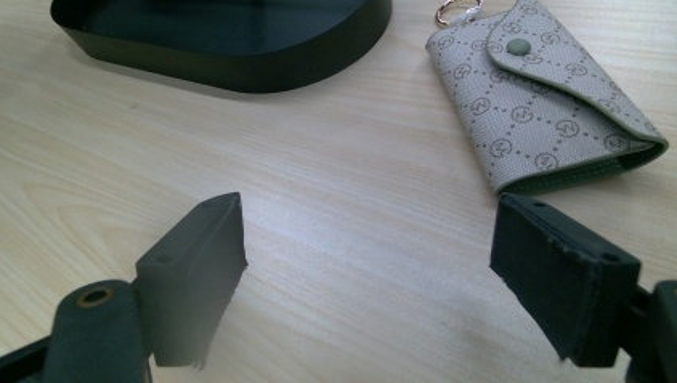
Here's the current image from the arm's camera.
Which would the camera see as farther away: the pouch @ [544, 119] or the surface at [602, 326]?
the pouch @ [544, 119]
distance camera the tray @ [238, 61]
roughly 202 millimetres
Estimate how far from the lens the surface at [571, 215] is.
roughly 144 millimetres
closer to camera: the surface at [602, 77] or the surface at [31, 74]?
the surface at [602, 77]
Estimate the distance from the camera to the surface at [60, 223].
roughly 196 millimetres
How far away from the viewer does the surface at [194, 125] sit?
roughly 218 millimetres
What distance is there between the pouch @ [544, 119] and the tray @ [238, 61]?
roughly 162 millimetres
